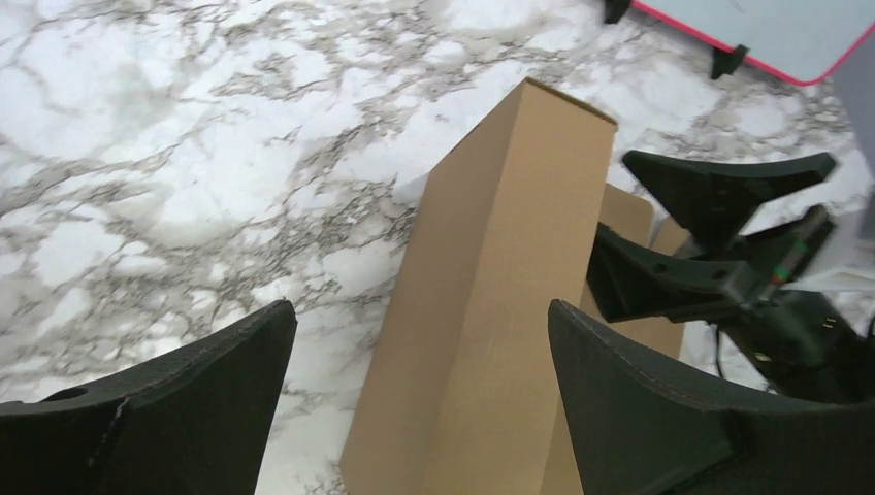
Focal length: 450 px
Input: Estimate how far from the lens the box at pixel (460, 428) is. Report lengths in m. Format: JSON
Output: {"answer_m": 0.201}
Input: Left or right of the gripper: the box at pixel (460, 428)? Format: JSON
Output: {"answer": "right"}
